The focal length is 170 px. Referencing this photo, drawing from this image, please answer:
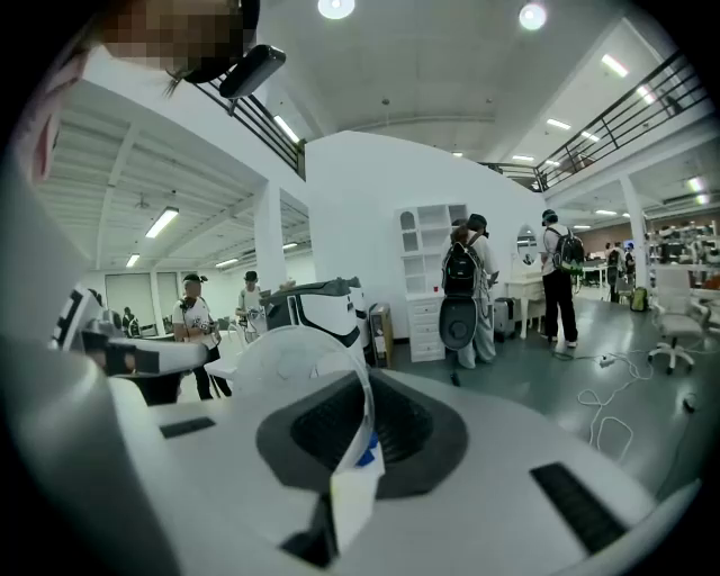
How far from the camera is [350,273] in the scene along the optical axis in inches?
95.25

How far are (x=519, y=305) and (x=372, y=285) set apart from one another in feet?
6.556

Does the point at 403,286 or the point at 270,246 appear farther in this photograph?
the point at 403,286

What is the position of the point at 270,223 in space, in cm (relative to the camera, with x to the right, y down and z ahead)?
(-104.0, -66.6, 160.5)

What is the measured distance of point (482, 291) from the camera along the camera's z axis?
1.395 meters

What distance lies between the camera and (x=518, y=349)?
1521 mm

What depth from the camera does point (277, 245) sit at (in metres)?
1.701

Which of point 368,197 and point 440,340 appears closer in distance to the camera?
point 440,340

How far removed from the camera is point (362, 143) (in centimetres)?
226.3

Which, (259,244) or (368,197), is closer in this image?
(259,244)

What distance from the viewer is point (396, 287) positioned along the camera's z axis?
230.4 centimetres

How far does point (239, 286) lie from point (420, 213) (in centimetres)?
567.9

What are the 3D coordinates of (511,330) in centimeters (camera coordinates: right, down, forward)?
(187.2, 58.5, 177.5)

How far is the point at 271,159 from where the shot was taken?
1.635 metres

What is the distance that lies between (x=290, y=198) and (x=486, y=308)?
2.752 m

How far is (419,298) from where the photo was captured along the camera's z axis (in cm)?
177.1

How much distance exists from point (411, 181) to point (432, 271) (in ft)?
4.370
